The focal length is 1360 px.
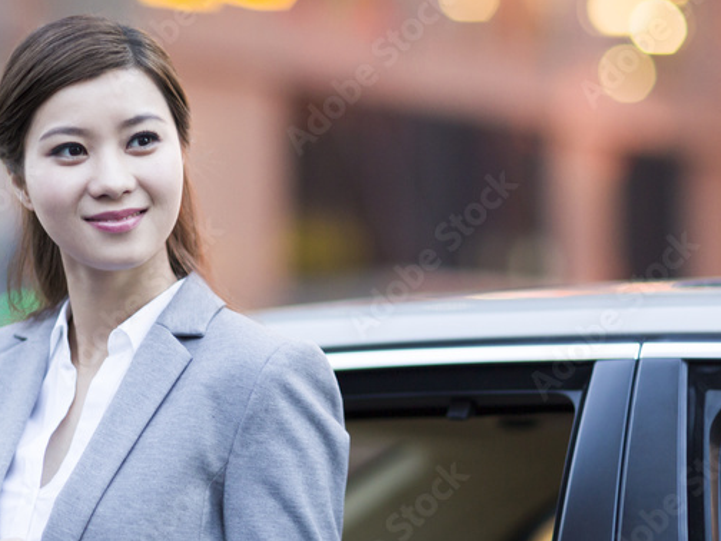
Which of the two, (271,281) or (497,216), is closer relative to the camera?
(271,281)

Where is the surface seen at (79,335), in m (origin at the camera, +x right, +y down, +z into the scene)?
(-0.37, 0.08, 1.75)

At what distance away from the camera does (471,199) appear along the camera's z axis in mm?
25030

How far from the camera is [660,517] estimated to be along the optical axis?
69.1 inches

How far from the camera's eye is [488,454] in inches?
123

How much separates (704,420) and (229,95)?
754 inches

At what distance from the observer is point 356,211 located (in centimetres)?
2309

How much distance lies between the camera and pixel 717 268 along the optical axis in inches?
1165

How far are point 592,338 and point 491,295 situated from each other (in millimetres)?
392

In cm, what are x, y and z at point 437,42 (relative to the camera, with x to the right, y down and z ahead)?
(133, -398, 2393)

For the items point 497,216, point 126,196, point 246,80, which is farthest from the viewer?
point 497,216

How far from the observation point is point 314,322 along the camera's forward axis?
2.12 meters

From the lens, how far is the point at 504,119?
2546cm

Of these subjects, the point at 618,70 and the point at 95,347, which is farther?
the point at 618,70

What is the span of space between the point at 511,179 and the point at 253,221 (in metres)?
6.95

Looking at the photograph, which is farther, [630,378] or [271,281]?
[271,281]

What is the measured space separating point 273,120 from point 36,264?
63.8ft

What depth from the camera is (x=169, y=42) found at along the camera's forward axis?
1915 cm

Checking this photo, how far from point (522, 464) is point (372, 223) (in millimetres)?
20210

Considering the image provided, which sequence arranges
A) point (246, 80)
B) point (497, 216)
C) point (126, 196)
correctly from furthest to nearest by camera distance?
point (497, 216), point (246, 80), point (126, 196)

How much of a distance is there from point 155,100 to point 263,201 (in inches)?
761

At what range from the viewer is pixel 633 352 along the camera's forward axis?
1.86 m

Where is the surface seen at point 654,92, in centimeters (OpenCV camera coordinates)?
(611, -371, 2882)
